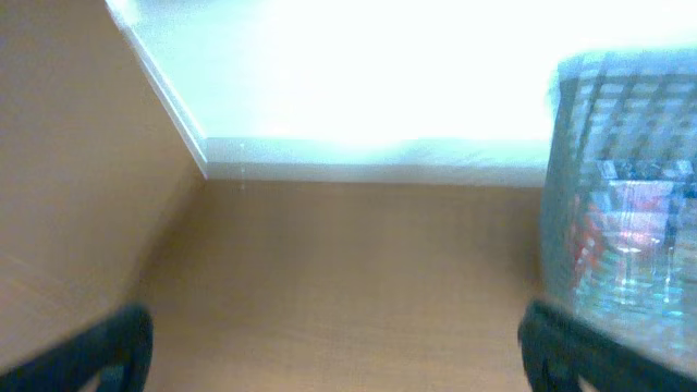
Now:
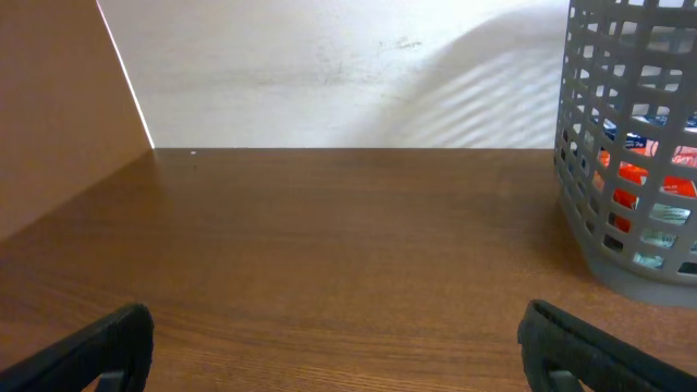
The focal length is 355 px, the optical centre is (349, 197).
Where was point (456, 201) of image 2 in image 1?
[463, 209]
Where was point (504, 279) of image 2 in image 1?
[489, 289]
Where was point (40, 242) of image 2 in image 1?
[166, 255]
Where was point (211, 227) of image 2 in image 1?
[282, 239]
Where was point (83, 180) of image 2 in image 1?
[168, 190]
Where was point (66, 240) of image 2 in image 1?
[183, 253]
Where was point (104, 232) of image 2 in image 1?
[206, 245]
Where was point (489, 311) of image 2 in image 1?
[475, 316]
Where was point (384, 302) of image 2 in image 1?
[410, 309]
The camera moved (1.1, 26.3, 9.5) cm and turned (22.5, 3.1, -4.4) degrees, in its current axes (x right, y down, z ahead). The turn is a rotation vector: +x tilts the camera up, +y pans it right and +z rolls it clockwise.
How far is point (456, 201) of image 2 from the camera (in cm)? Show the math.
In image 1: (463, 209)
Lens distortion: small
With the camera's turn undone = (463, 209) rotated by (-22.5, -3.1, 4.4) degrees = (445, 366)
Parallax in y = 366 - 201 = 165 px
Pixels from centre = 366 - 197 = 169 px
Depth = (focal length · move down - pixels from centre · move ahead) / parallax = (355 · 26.3 - 169 · 9.5) / 165 = (9336.5 - 1605.5) / 165 = 7731 / 165 = 46.9 cm
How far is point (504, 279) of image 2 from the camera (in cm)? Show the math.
In image 1: (489, 289)
Lens distortion: small
With the camera's turn undone = (489, 289) rotated by (-22.5, -3.1, 4.4) degrees = (480, 473)
Parallax in y = 473 - 279 = 194 px
Pixels from centre = 473 - 197 = 276 px
Depth = (focal length · move down - pixels from centre · move ahead) / parallax = (355 · 26.3 - 276 · 9.5) / 194 = (9336.5 - 2622) / 194 = 6714.5 / 194 = 34.6 cm
